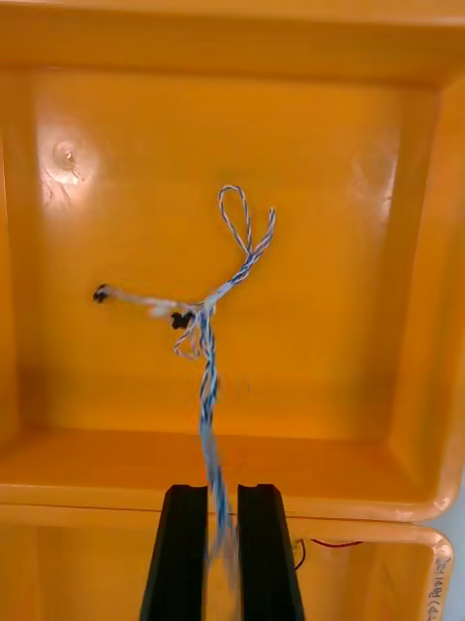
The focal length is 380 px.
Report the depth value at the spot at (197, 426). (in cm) ~30.9 centimeters
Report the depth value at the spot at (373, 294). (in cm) ~28.6 centimeters
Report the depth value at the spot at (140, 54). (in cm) ~23.4 centimeters
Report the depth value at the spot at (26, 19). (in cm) ~20.3 centimeters
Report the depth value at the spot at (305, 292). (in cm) ~28.6 centimeters
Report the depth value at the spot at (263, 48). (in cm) ~22.0 centimeters
